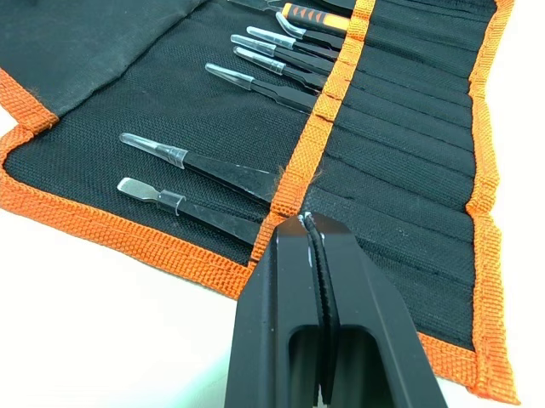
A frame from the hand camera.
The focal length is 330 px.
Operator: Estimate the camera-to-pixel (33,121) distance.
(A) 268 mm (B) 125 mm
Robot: B
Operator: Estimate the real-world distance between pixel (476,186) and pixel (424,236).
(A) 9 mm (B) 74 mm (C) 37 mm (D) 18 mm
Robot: C
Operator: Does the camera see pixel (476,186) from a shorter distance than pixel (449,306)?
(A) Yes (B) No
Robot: B
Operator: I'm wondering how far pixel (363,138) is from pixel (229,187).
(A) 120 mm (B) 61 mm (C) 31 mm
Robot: B
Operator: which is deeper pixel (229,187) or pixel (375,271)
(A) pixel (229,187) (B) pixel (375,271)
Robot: A
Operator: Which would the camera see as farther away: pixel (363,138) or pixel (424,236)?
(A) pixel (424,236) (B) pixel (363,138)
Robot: B
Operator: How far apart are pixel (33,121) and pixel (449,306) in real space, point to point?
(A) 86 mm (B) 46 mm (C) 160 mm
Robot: C
